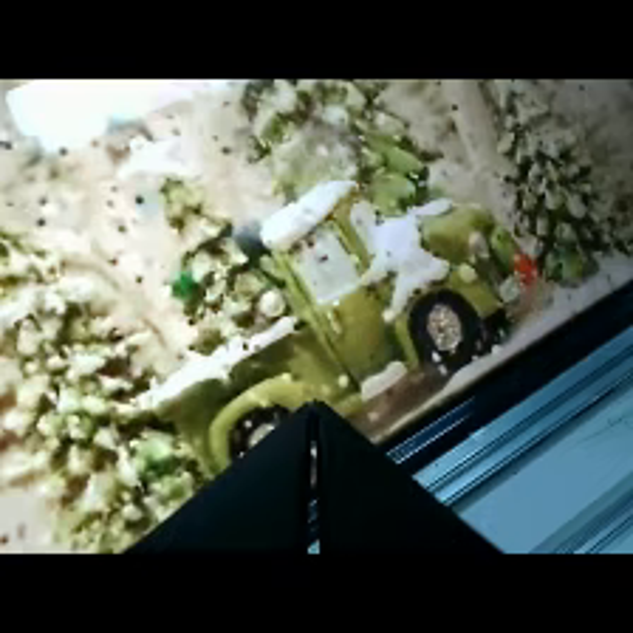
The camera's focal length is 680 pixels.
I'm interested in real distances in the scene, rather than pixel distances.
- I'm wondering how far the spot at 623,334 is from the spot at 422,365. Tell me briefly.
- roughly 19.7 cm
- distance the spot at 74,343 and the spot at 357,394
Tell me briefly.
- ~20.5 cm
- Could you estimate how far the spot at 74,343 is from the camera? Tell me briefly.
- I'd say 45.0 cm.
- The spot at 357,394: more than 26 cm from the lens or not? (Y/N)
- Y
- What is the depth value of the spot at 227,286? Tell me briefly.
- 48.2 cm from the camera.
